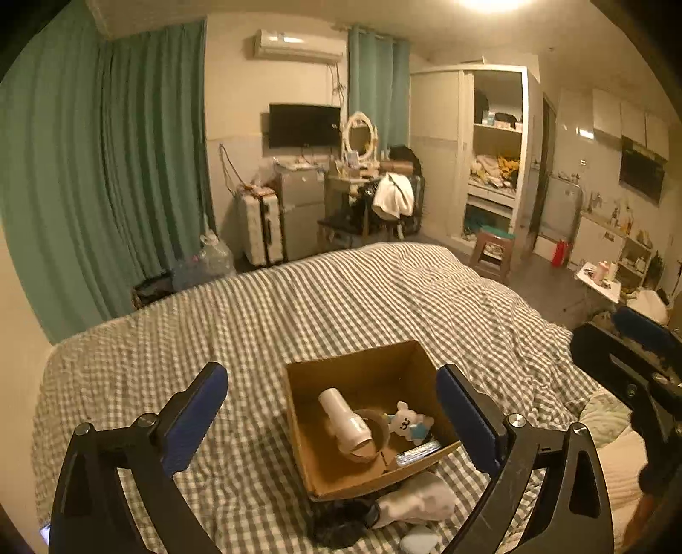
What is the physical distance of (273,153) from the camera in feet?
6.936

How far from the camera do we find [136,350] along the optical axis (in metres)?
0.468

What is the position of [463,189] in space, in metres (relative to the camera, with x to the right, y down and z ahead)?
(1.410, -1.092, 2.387)

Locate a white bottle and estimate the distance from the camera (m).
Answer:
(343,420), 0.327 m

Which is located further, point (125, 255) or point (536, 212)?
point (536, 212)

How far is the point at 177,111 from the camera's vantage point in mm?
1531

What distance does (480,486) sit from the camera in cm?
27.0

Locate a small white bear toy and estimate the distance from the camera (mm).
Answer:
(405, 422), 349 mm

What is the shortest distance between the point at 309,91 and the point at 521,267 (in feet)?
9.352

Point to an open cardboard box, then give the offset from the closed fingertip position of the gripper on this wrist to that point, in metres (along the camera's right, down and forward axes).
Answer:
[307, 443], offset (-0.035, 0.198, 0.224)

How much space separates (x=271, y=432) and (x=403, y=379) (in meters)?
0.249

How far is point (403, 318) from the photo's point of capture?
1.984 feet

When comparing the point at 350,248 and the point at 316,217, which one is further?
the point at 316,217

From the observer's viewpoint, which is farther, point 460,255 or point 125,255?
point 460,255

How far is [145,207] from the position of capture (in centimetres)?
176.9

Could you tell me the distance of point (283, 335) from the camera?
55.3 cm

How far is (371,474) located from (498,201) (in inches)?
105.27

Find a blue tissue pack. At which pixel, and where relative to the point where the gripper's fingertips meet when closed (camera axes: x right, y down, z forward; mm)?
(418,452), offset (121, 185, 167)

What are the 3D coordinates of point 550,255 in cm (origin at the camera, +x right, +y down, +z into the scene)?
(281.0, -46.3, 246.5)

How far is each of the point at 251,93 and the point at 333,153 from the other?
3.392 feet

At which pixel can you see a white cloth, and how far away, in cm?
(409,503), 23.9 cm

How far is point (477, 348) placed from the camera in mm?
537
